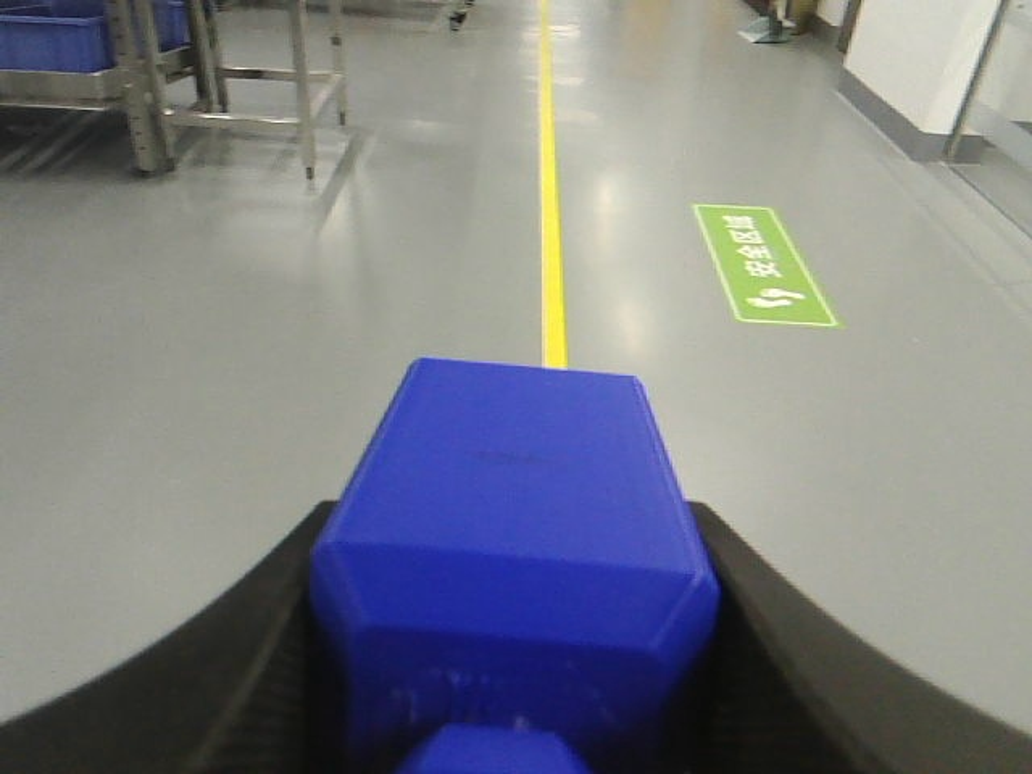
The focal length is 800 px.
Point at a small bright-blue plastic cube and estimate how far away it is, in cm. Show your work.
Position in the image: (513, 576)
Edge pixels: (313, 563), (710, 568)
Apparent size = sqrt((710 - 313)**2 + (568 - 563)**2) = 397 px
True size ~ 4.6 cm
Distance from the camera = focal length * true size / apparent size = 800 * 4.6 / 397 = 9.3 cm
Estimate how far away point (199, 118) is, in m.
2.66
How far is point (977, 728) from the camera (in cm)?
7.1
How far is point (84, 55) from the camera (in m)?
2.36
